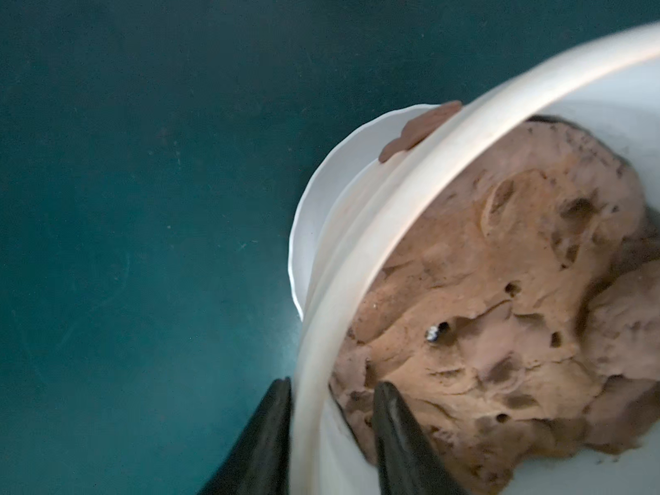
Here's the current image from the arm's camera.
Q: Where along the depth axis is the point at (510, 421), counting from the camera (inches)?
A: 5.3 in.
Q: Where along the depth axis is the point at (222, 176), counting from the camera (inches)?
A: 8.6 in.
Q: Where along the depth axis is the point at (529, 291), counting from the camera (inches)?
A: 4.6 in.
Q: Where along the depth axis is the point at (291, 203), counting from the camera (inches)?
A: 8.8 in.
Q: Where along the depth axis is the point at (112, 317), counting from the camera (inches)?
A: 9.6 in.
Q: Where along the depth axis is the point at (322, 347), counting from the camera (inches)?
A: 2.4 in.
